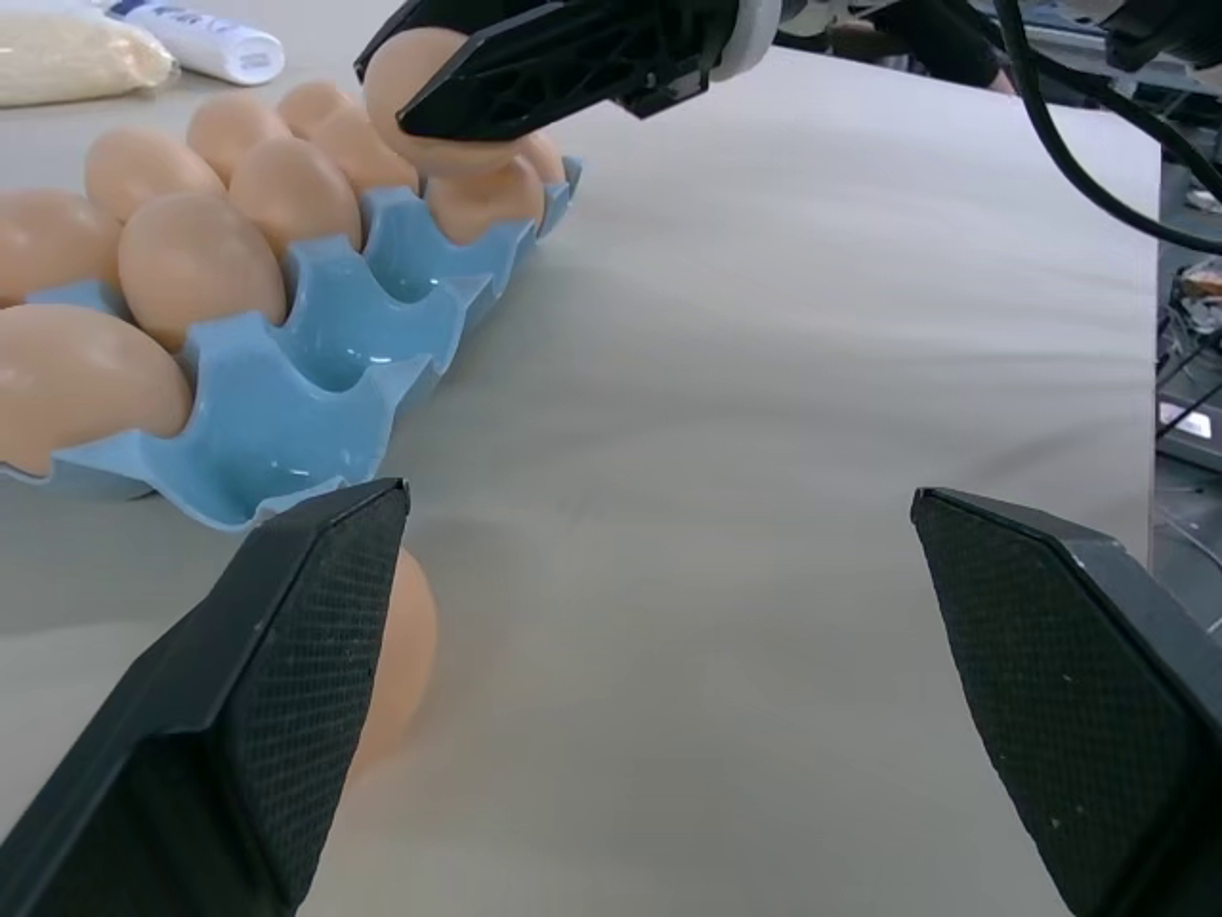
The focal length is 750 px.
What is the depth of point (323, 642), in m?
0.07
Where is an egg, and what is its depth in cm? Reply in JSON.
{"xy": [197, 262], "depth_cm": 19.0}
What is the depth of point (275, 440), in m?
0.18
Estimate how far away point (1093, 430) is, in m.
0.24
